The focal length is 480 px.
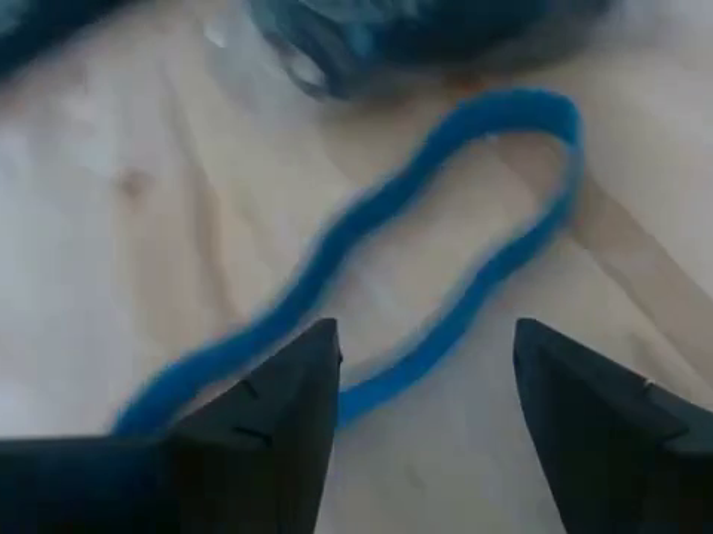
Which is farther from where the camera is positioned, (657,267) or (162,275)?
(162,275)

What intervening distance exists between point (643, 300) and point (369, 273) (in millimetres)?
73

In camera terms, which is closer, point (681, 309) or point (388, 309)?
point (681, 309)

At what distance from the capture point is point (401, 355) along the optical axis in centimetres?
12.3

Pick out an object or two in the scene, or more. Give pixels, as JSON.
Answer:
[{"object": "teal-blue rubber band", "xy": [520, 104]}]

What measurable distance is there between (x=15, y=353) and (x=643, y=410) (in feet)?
0.654

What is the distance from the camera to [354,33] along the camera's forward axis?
14.4cm

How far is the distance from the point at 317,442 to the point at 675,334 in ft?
0.276

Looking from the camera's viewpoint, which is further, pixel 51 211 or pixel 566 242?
pixel 51 211

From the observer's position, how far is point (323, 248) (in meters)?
0.149

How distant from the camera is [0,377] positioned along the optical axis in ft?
0.579

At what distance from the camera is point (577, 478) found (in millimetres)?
78

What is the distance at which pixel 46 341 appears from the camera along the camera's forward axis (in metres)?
0.178

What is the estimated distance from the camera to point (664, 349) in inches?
4.07

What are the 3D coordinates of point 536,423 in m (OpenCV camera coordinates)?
(0.036, 0.031, 0.093)

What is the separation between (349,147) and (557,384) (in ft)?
0.375

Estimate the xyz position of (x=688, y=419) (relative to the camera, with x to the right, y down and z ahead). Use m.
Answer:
(0.045, 0.020, 0.061)

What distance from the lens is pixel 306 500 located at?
0.074 m
